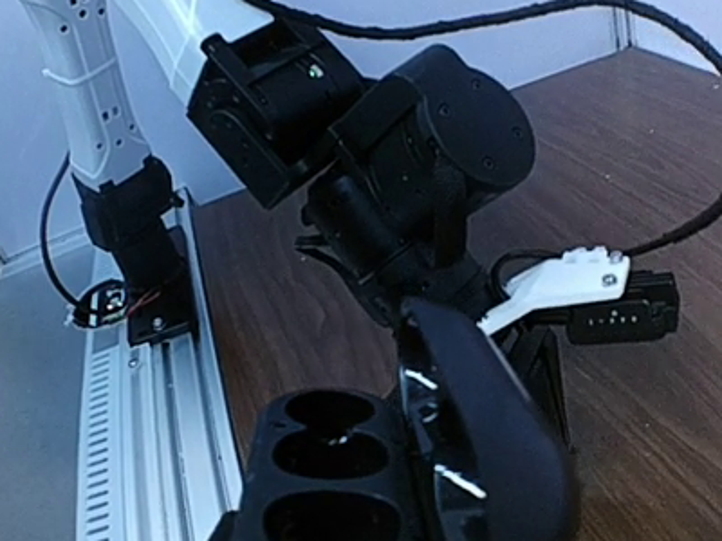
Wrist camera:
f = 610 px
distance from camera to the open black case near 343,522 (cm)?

7.4

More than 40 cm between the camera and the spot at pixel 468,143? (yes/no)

No.

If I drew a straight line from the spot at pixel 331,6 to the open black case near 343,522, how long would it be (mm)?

756

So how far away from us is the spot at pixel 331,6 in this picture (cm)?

73.3

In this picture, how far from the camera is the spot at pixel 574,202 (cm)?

55.9

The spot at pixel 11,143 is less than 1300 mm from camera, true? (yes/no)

Yes.

